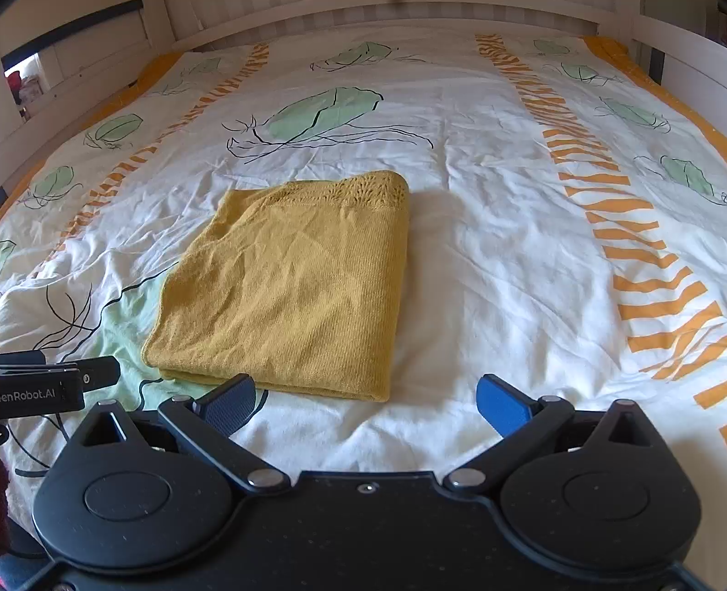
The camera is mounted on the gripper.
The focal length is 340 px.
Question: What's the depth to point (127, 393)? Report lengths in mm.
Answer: 219 mm

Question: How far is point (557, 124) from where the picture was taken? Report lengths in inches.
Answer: 16.5 in

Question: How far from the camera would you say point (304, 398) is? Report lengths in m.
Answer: 0.205 m

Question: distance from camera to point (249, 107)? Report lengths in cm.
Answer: 67.3 cm

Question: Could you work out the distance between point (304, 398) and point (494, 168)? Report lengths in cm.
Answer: 32.4 cm

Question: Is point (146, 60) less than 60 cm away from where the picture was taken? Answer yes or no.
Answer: No

